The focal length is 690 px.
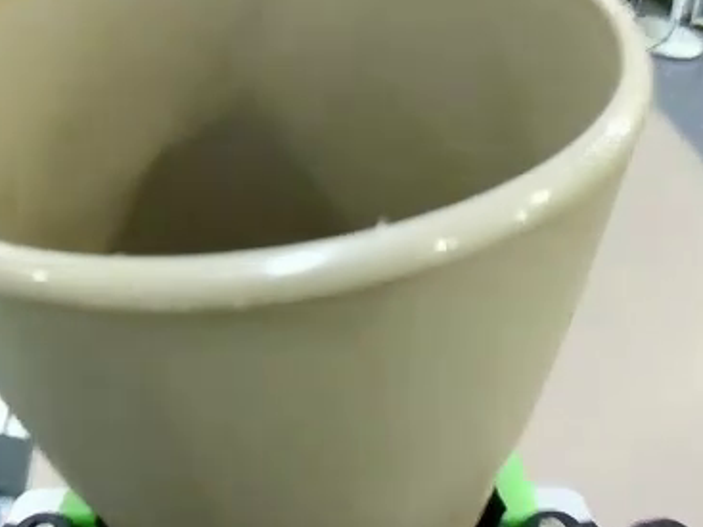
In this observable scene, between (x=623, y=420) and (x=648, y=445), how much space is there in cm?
2.5

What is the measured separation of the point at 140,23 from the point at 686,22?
3540 millimetres

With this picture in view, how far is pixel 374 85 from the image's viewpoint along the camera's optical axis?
0.113 meters

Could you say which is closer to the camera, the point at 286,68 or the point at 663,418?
the point at 286,68

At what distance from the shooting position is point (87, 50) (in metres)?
0.098

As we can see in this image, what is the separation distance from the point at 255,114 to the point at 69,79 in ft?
0.110

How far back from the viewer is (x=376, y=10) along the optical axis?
10.5cm

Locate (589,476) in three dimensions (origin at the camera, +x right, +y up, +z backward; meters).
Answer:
(0.152, -0.135, -0.413)

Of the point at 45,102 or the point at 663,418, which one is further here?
the point at 663,418

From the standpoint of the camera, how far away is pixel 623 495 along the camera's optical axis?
40.1 cm

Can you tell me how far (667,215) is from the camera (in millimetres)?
600

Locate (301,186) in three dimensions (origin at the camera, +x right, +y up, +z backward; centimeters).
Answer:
(-0.9, 1.4, -12.7)

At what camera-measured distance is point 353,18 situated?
0.107 metres

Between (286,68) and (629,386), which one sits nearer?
(286,68)

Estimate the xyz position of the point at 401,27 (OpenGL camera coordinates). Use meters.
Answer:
(0.008, 0.037, -0.106)

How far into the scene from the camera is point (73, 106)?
100 mm

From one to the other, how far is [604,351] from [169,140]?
438mm

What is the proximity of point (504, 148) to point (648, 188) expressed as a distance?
591 mm

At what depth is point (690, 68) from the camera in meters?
2.720

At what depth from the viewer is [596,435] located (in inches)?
17.11

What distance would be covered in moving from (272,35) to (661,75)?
2.958 meters
